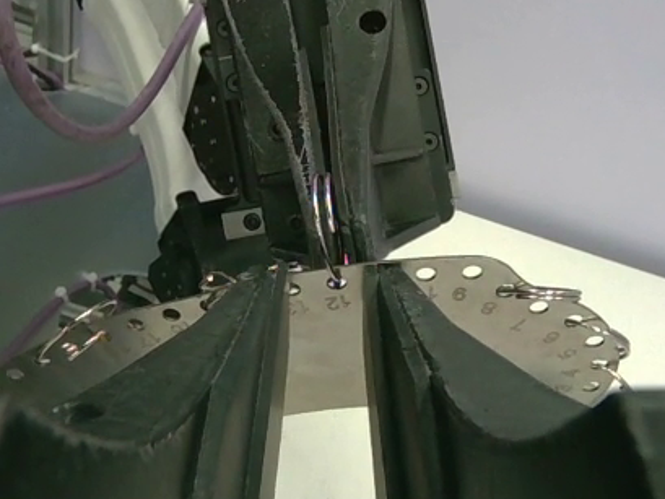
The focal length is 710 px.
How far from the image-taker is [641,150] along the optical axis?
68.5 cm

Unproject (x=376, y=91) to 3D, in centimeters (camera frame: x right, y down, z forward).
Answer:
(1.1, -4.1, 18.1)

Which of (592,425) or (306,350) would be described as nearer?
(592,425)

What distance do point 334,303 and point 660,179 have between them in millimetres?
651

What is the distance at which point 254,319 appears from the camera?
4.46 inches

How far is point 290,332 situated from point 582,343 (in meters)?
0.061

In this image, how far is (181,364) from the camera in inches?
3.65

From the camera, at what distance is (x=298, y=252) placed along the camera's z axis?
0.667ft

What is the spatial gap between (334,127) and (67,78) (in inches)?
25.31

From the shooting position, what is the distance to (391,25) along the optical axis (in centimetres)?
19.5

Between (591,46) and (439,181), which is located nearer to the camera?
(439,181)

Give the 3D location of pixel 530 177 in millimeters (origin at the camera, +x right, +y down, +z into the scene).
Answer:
(208, -75, 733)

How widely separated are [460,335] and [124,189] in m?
0.589

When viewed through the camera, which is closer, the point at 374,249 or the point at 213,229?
the point at 374,249

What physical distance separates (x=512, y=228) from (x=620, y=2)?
272 mm

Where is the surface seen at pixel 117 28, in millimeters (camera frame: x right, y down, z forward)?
(-150, -154, 483)

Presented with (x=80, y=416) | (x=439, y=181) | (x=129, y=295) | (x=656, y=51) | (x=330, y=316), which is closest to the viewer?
(x=80, y=416)

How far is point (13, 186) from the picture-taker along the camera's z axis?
2.026 ft

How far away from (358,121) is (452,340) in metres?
0.085

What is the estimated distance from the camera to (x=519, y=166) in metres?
0.726

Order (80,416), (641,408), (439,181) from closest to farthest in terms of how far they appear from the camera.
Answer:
(641,408)
(80,416)
(439,181)

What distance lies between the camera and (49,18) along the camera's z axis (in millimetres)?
705

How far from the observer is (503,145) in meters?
0.713
